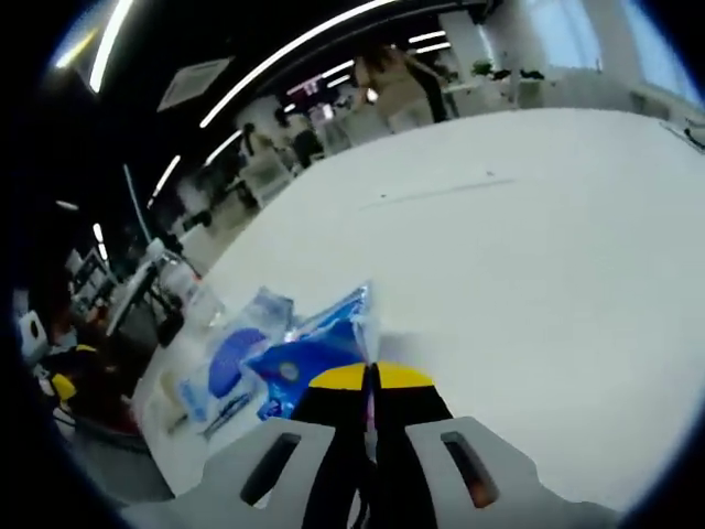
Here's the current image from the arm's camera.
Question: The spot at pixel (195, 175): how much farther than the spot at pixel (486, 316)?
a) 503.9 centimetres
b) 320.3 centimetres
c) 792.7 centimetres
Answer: b) 320.3 centimetres

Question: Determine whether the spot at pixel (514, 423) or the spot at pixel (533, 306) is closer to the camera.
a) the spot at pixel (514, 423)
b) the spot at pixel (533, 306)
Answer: a) the spot at pixel (514, 423)

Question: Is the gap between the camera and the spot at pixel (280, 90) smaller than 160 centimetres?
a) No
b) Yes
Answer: a) No

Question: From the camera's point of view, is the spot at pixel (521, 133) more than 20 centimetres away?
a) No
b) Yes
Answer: b) Yes

